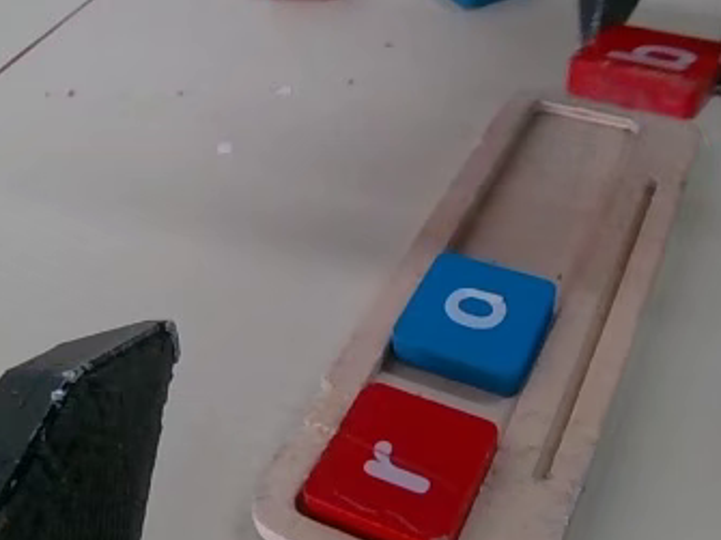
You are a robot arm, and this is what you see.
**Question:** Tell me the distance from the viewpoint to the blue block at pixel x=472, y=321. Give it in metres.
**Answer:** 0.200m

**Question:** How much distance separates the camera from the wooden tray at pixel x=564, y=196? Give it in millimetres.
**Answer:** 242mm

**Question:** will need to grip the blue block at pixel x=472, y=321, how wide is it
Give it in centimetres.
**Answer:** 3.3cm

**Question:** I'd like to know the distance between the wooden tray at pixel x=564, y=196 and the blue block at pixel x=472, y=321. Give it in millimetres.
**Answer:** 62mm

